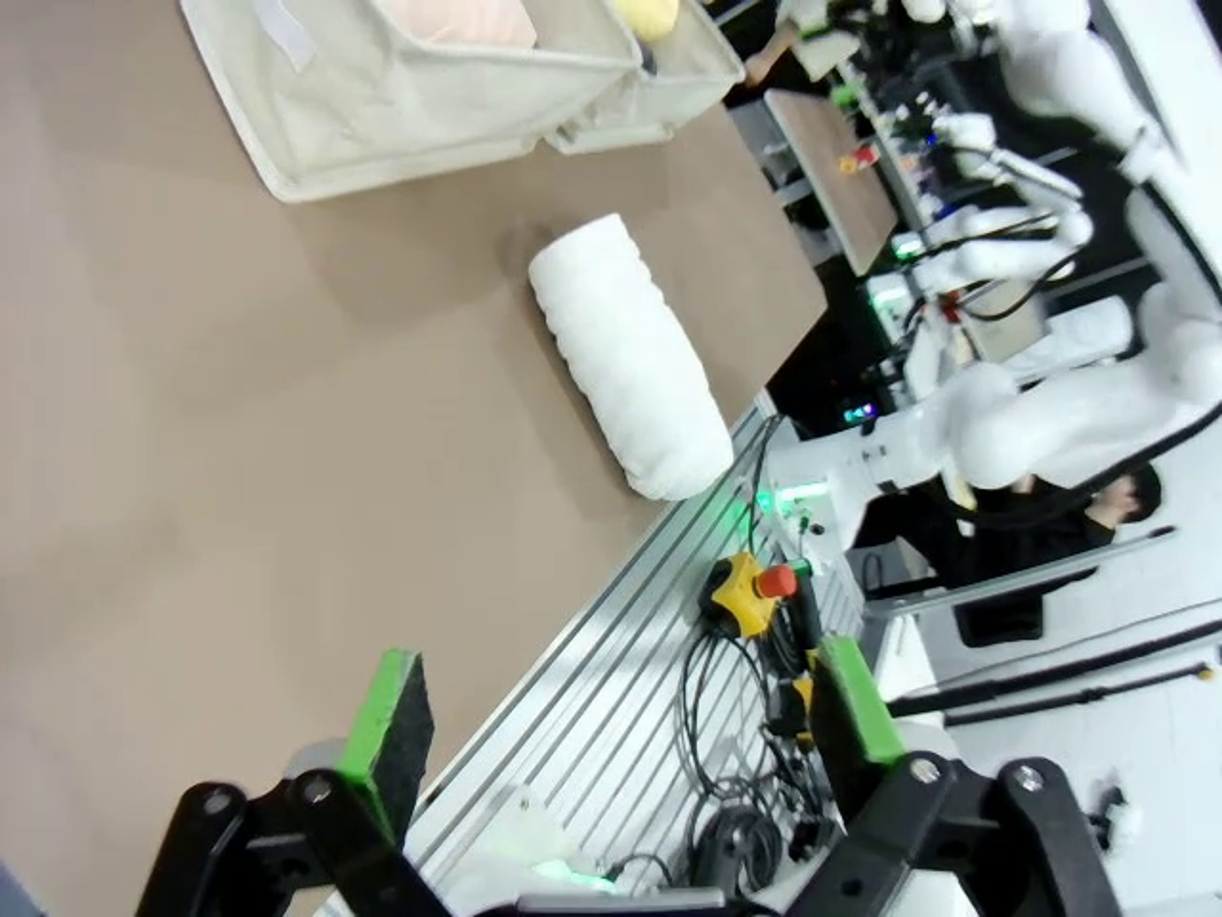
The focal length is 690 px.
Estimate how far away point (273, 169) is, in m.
0.346
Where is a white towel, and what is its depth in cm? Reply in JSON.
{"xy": [631, 352], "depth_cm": 48.1}
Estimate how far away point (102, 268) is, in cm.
26.2
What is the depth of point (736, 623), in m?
0.828
